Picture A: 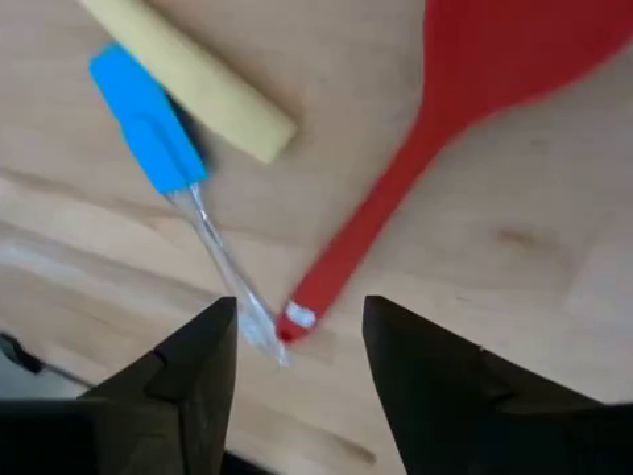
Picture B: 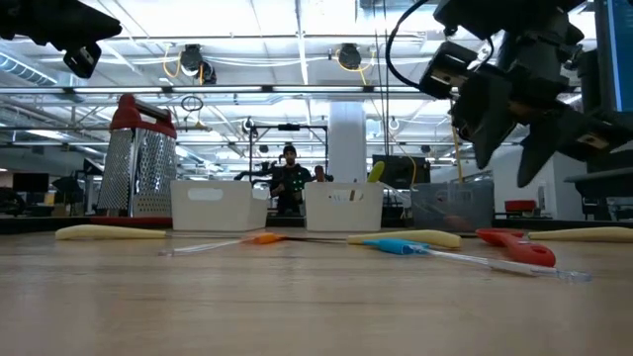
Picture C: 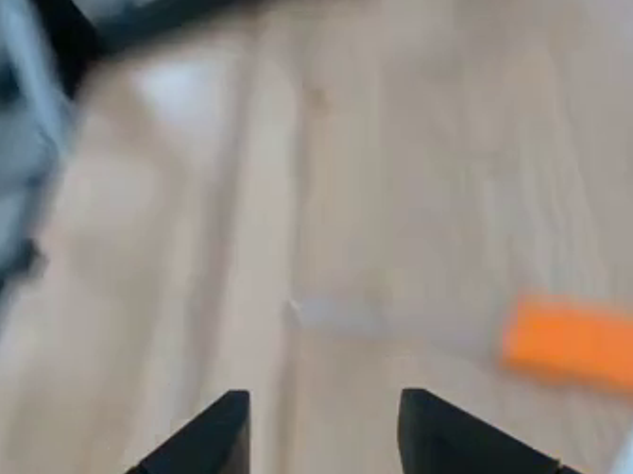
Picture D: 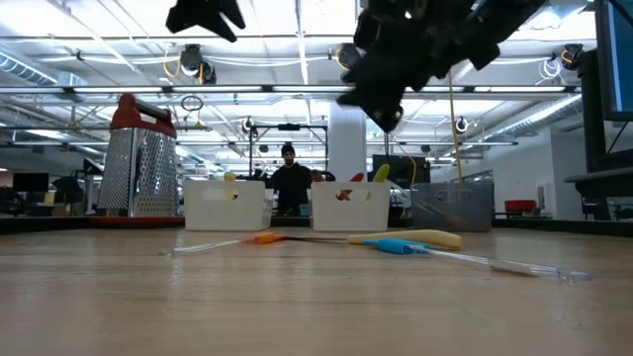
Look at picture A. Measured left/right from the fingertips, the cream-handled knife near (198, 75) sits 3.0 cm to the left.
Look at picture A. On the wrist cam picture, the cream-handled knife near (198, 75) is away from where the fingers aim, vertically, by 5.7 cm up.
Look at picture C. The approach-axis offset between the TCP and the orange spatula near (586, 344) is 12.2 cm.
